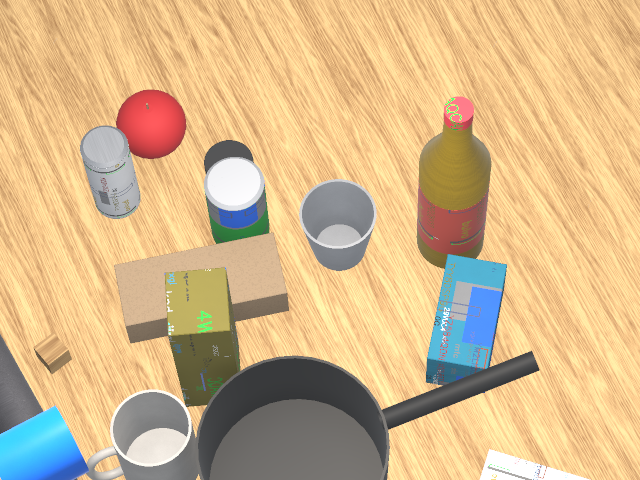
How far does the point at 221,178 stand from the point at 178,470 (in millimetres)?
323

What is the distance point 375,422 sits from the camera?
2135 millimetres

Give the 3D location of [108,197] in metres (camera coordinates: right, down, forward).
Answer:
(-0.237, -0.048, 2.269)

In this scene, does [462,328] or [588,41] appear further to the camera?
[588,41]

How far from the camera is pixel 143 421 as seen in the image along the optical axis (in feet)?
7.142

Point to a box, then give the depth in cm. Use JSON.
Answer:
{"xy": [201, 332], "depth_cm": 203.9}

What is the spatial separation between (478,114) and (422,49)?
11.0 centimetres

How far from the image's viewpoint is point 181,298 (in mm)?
2056

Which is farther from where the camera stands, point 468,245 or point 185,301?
point 468,245

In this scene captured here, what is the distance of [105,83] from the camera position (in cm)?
240.1

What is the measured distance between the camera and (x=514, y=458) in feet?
7.096

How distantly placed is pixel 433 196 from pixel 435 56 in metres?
0.318

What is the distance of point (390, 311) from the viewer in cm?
226.3

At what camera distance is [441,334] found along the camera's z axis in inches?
85.53

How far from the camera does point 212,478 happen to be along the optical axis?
7.153ft

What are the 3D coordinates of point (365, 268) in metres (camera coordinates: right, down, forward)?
(0.051, 0.032, 2.287)

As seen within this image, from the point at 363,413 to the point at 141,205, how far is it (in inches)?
14.82

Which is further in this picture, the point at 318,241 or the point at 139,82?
the point at 139,82

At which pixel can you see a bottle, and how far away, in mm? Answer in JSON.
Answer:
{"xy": [453, 188], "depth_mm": 2110}
